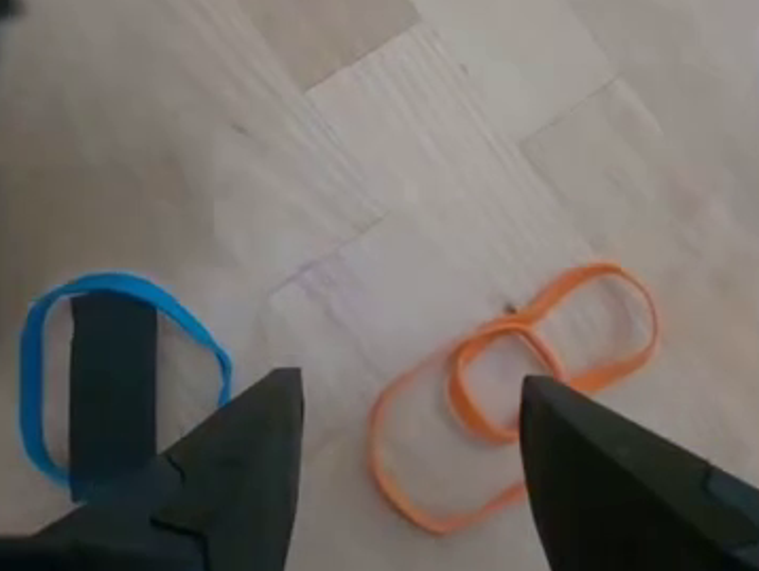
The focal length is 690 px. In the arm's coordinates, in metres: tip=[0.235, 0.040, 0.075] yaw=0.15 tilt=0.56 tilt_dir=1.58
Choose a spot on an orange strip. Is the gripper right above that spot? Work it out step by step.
Orange strip: pixel (516, 321)
Going straight down, the gripper lands at: (364, 404)
Gap right in the image ≈ 0.046 m
Gap up in the image ≈ 0.024 m
Image right, in the arm's axes = (cos(yaw), sin(yaw)) = (cos(0.15), sin(0.15)) = (0.989, 0.149)
Image up, in the arm's axes = (-sin(yaw), cos(yaw)) = (-0.149, 0.989)
Move = gap right × image right + gap up × image up = 0.046 × (0.989, 0.149) + 0.024 × (-0.149, 0.989) = (0.042, 0.031) m
New position = tip + move = (0.235, 0.040) + (0.042, 0.031) = (0.277, 0.071) m
Length of the move = √(0.042² + 0.031²) = 0.052 m
Lined up (within 0.02 m)? 0.052 ≥ 0.02, so no
